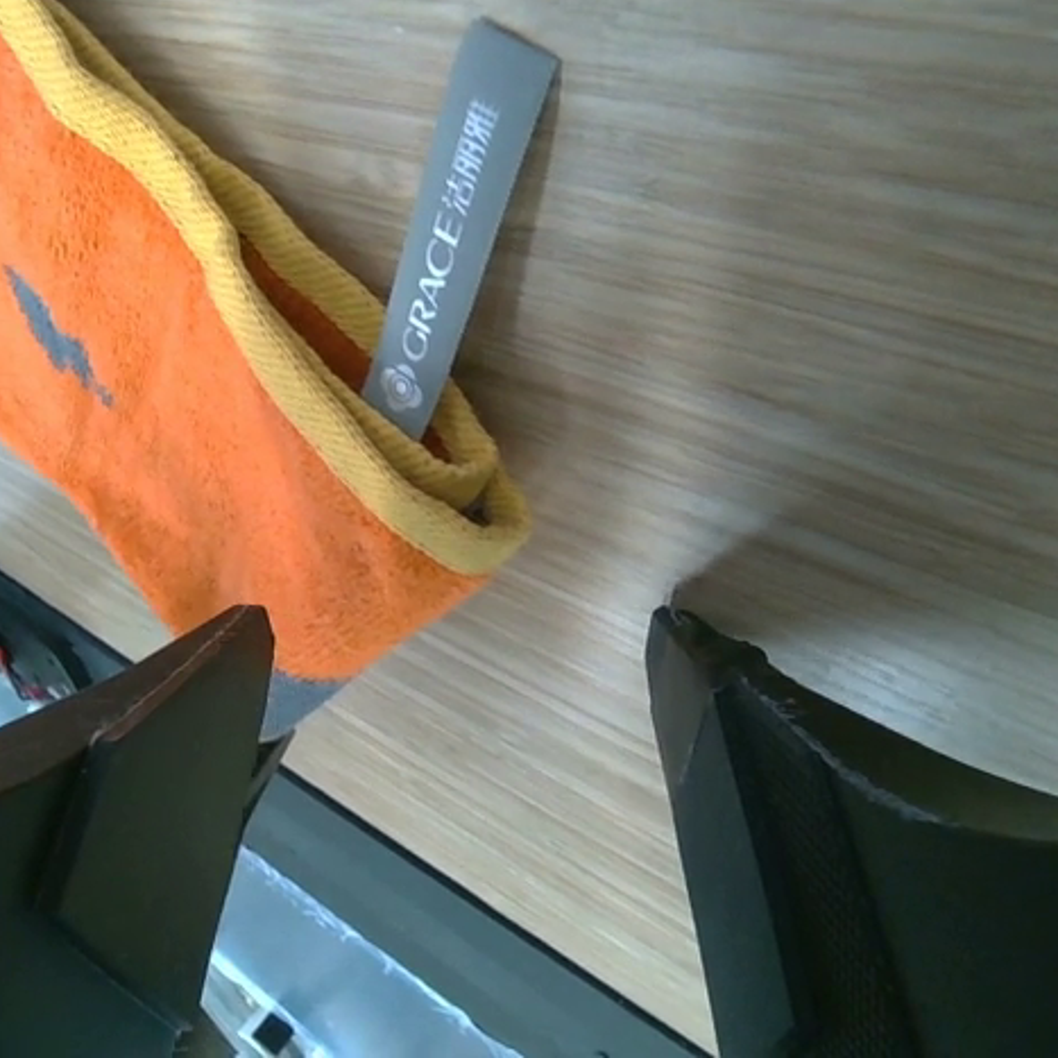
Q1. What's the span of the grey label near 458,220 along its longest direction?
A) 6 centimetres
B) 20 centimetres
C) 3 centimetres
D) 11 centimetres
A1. A)

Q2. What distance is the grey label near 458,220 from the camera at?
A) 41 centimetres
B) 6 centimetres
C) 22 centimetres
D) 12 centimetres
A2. D)

